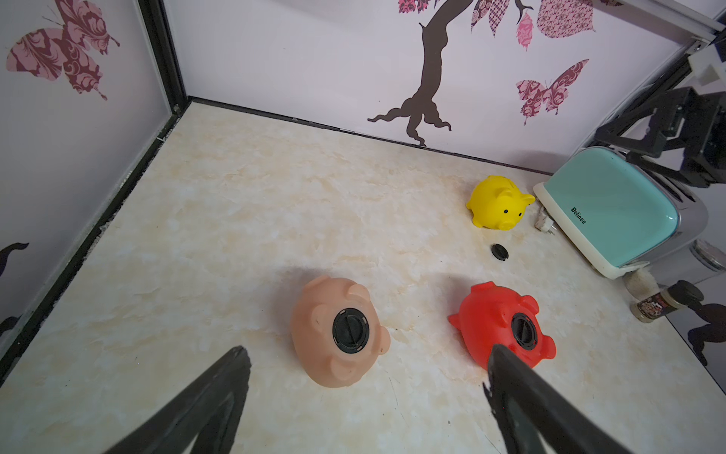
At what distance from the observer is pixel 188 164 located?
0.473m

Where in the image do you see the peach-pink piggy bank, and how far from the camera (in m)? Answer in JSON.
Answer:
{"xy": [337, 334], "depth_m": 0.274}

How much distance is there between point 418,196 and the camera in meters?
0.598

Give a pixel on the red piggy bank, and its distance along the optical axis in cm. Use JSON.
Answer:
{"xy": [491, 319], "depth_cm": 34.6}

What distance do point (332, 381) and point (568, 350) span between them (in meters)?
0.447

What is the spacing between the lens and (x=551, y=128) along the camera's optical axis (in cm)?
78.7

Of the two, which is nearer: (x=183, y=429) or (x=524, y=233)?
(x=183, y=429)

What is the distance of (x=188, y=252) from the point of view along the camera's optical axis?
14.84 inches

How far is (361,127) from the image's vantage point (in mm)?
715

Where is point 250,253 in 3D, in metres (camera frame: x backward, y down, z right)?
(-0.403, 0.053, -0.182)

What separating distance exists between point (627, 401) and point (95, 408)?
0.741 m

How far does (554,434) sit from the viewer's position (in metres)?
0.064

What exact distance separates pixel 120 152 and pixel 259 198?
25.0 cm

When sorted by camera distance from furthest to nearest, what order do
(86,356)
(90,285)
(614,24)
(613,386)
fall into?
(614,24) > (613,386) > (90,285) > (86,356)

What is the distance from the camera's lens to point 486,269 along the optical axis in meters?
0.518

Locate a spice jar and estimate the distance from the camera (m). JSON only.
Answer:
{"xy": [652, 305], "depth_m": 0.529}

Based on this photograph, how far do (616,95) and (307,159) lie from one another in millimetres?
887

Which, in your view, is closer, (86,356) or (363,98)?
(86,356)

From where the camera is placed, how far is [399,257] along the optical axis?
477 millimetres

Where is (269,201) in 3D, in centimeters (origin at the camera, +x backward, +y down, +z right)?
(-47.4, -2.9, -17.8)
